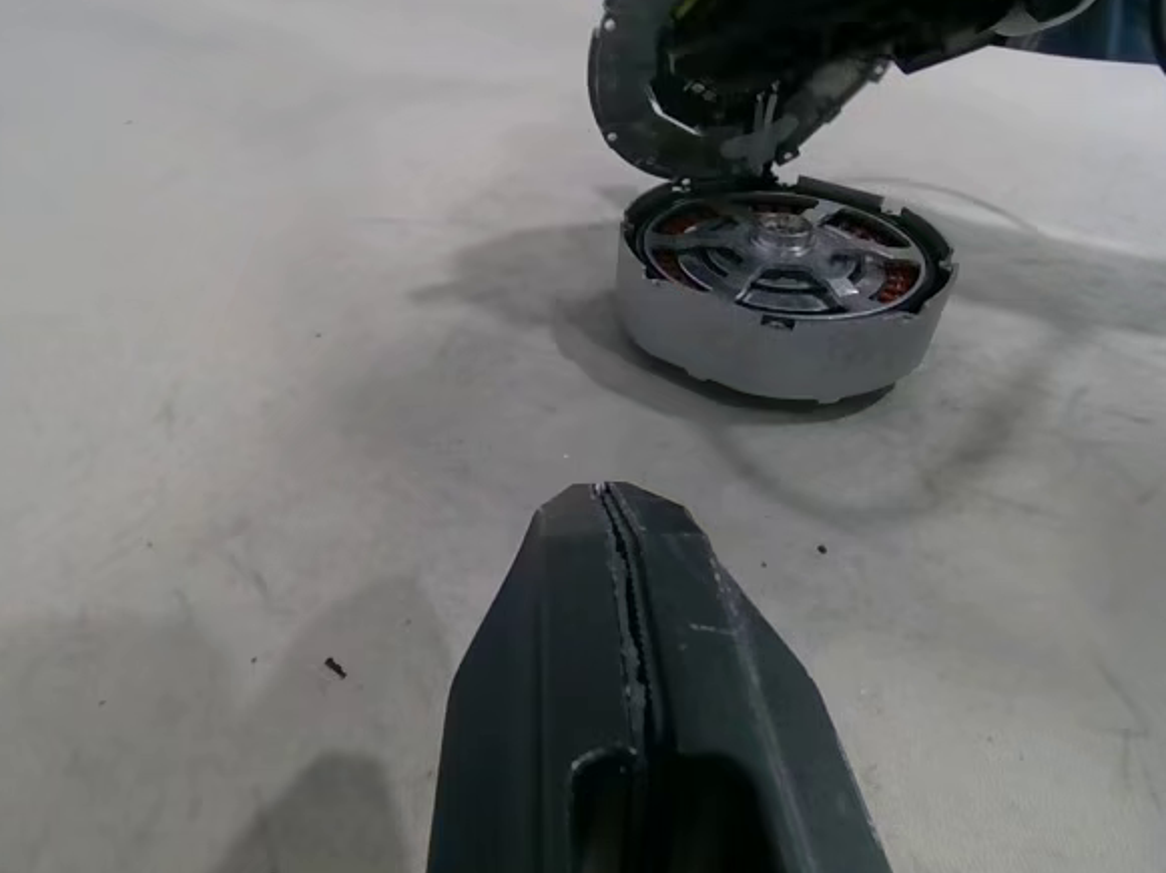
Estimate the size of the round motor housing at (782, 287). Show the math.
True size ≈ 7.9 cm
Endpoints: (619, 273), (943, 302)
Size in pixels = √((943 - 619)² + (302 - 273)²) = 325 px
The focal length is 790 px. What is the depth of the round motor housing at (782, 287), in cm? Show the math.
Depth = focal length · true size / size in pixels = 790 · 7.9 / 325 = 19.2 cm
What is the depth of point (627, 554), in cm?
7.4
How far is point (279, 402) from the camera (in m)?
0.19
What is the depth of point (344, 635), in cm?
13.8
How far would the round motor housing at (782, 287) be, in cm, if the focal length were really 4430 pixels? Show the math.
Depth = focal length · true size / size in pixels = 4430 · 7.9 / 325 = 107.7 cm
